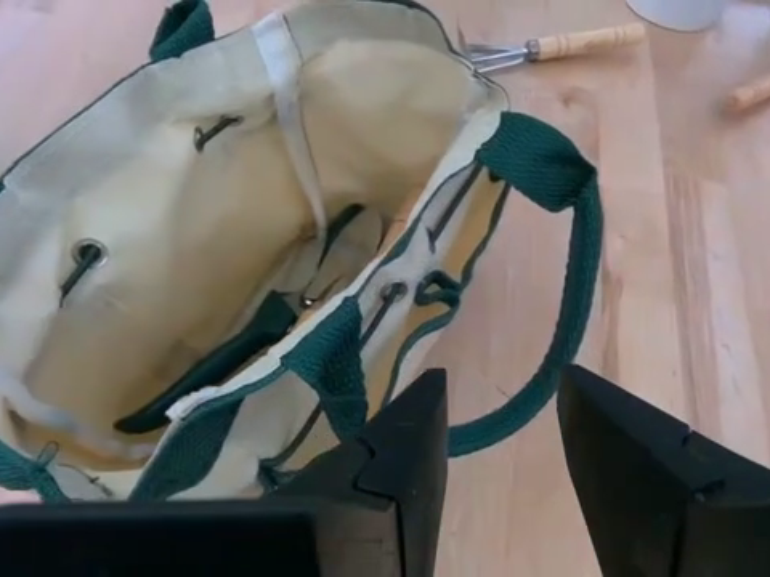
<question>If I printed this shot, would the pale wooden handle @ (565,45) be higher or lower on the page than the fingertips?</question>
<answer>higher</answer>
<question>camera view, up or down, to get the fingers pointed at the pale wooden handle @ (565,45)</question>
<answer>up</answer>
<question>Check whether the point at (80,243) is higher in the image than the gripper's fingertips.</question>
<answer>yes</answer>
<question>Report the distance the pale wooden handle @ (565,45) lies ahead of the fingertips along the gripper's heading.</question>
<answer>14 in</answer>
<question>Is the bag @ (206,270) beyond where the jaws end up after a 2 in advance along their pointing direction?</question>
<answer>yes</answer>
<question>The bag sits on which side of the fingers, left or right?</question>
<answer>left</answer>
